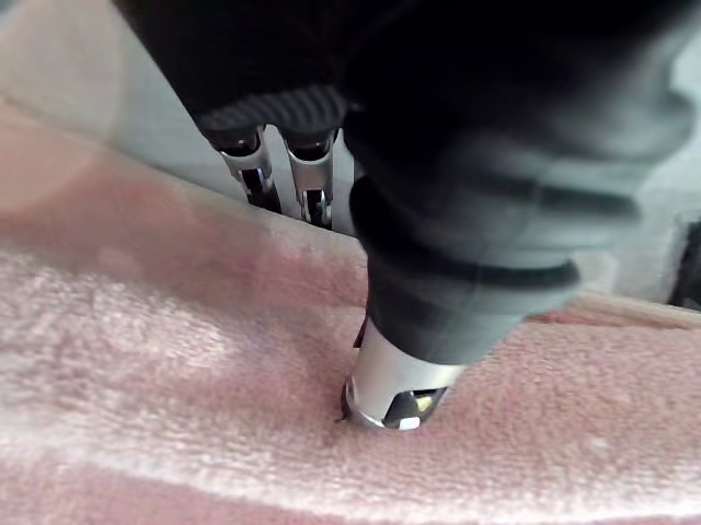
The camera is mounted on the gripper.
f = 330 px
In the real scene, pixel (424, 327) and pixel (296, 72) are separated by 2 inches, point to point.
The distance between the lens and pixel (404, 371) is 3 inches.
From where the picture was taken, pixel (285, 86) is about 3 inches away.
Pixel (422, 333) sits 3 inches from the camera.
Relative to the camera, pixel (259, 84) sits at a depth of 3 inches.
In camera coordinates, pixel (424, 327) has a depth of 3 inches.
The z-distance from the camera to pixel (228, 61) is 3 inches.
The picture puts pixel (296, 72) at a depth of 3 inches.
